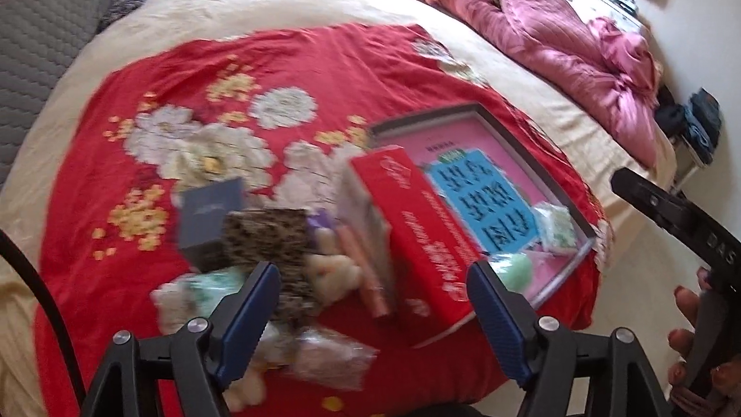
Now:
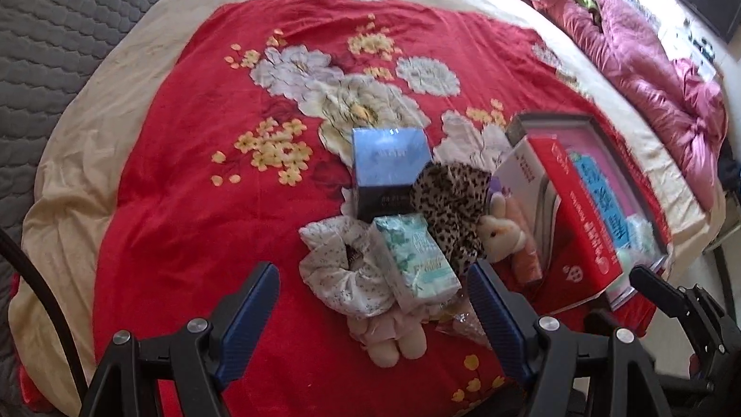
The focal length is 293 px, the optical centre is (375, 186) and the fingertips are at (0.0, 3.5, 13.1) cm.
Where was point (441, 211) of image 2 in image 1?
[255, 261]
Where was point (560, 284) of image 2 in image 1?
[413, 317]
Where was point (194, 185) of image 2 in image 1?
[84, 261]
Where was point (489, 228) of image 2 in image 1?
[314, 268]
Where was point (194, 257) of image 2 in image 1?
[90, 325]
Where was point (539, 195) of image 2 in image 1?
[368, 222]
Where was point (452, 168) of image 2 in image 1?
[251, 216]
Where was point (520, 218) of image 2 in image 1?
[356, 250]
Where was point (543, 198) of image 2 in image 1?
[373, 225]
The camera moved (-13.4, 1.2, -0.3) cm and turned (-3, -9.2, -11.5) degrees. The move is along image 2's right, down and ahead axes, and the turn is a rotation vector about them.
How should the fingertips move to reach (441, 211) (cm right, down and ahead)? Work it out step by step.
Same point in image 1: (255, 261)
Lens distortion: too large to triangulate
Estimated depth ~ 24.8 cm
Right of the camera = (x - centre x) * depth / focal length = (441 - 375) * 24.8 / 293 = 5.6 cm
Down from the camera = (y - centre y) * depth / focal length = (211 - 186) * 24.8 / 293 = 2.1 cm
From the fingertips = (right, down, depth) - fingertips = (5.6, 2.1, 24.8) - (0.0, 3.5, 13.1) = (5.6, -1.4, 11.7) cm
Between the fingers? no
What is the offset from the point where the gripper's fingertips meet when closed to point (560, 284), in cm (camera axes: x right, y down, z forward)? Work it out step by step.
Same point in image 1: (413, 317)
Lens distortion: too large to triangulate
Estimated depth ~ 23.1 cm
Right of the camera ~ 18.0 cm
Down from the camera ~ 9.5 cm
From the fingertips = (right, down, depth) - fingertips = (18.0, 9.5, 23.1) - (0.0, 3.5, 13.1) = (18.0, 6.0, 10.0) cm
Between the fingers? no
